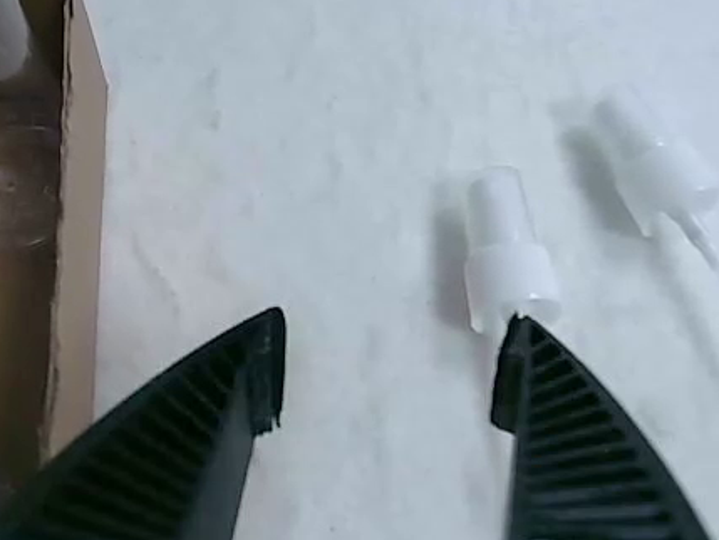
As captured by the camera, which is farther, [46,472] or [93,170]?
[93,170]

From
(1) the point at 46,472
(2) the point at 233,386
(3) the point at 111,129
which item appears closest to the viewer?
(1) the point at 46,472

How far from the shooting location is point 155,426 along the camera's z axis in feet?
0.33

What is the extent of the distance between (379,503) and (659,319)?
0.297 feet

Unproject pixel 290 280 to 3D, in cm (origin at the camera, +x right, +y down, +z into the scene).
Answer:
(-1.8, 0.3, 20.2)

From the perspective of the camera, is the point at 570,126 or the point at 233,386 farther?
the point at 570,126

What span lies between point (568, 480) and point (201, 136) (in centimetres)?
15.7

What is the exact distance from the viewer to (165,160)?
0.708 feet

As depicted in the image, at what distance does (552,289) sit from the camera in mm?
187

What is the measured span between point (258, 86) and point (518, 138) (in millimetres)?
81

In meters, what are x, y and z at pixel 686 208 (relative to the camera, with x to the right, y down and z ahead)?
(0.087, -0.016, 0.205)

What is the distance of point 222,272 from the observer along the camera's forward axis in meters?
0.20

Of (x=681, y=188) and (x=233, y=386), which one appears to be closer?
(x=233, y=386)

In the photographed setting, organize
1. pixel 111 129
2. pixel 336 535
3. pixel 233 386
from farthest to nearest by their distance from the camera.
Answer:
pixel 111 129
pixel 336 535
pixel 233 386

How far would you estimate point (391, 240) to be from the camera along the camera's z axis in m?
0.21

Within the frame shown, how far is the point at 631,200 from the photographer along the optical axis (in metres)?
0.21

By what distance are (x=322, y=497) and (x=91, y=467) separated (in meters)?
0.09

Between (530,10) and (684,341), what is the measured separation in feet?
0.40

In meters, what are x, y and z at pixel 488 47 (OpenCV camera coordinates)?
(0.042, -0.072, 0.245)

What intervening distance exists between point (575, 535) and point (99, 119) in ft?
0.56

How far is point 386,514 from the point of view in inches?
6.95

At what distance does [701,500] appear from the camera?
0.607 ft

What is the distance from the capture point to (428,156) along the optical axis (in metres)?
0.22
